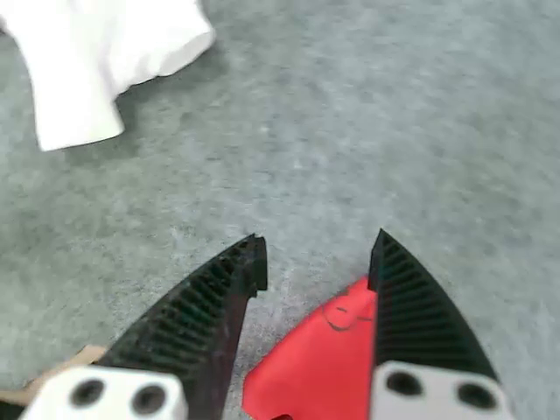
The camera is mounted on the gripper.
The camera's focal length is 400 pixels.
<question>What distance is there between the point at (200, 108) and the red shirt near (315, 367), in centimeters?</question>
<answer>About 19.9 cm, straight-line.</answer>
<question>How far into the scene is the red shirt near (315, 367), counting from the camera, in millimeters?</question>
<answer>The camera is 287 mm from the red shirt near (315, 367).</answer>
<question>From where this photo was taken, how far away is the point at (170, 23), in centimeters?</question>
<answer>Approximately 24.4 cm.</answer>
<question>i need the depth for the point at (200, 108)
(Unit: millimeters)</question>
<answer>Around 265 mm.</answer>
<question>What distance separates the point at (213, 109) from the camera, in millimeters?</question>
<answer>266 mm from the camera.</answer>
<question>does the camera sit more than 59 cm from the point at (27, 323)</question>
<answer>no</answer>
